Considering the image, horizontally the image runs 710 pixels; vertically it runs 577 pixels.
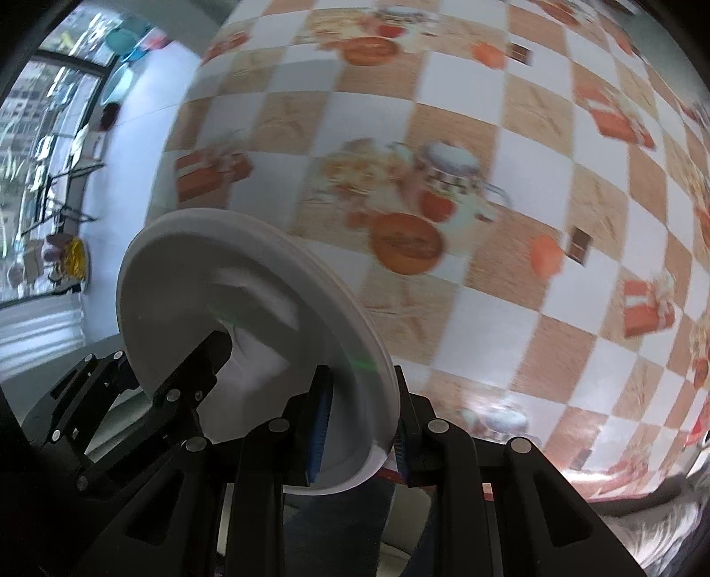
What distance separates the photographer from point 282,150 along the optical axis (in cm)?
15.2

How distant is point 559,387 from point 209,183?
11.10 inches

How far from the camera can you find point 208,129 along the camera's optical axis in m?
0.163

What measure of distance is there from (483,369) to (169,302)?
18.0 cm

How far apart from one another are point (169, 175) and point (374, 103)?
0.180 m

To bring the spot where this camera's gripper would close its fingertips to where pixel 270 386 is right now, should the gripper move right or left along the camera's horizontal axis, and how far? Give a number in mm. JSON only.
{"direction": "left", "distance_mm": 49}

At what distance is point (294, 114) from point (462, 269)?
14.4 centimetres

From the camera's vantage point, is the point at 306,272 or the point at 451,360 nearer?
the point at 306,272

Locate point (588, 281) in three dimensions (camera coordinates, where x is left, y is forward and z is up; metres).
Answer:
(-0.141, 0.122, 0.014)

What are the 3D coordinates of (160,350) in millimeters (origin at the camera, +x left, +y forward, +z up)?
(113, 128, -27)

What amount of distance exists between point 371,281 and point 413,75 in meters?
0.135

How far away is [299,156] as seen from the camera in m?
0.150

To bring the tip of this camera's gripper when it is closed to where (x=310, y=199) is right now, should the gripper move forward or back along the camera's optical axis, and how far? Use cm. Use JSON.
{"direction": "forward", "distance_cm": 2.4}

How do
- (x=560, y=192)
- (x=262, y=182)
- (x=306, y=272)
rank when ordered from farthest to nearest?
(x=262, y=182) → (x=560, y=192) → (x=306, y=272)

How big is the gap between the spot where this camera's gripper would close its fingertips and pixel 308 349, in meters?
0.029

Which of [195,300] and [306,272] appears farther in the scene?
[195,300]

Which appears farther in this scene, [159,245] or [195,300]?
[195,300]

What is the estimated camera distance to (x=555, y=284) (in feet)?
0.421

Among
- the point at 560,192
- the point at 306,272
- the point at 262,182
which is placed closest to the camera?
the point at 306,272

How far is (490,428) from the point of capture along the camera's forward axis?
15.0 cm

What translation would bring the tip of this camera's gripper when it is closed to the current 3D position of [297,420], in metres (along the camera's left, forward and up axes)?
(0.020, -0.044, -0.002)

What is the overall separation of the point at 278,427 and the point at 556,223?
0.560 ft

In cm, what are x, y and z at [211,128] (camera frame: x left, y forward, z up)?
(11.3, 16.2, 13.8)

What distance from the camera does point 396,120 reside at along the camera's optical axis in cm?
13.3

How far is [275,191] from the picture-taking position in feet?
0.519

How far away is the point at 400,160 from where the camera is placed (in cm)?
13.8

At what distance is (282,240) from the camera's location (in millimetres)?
83
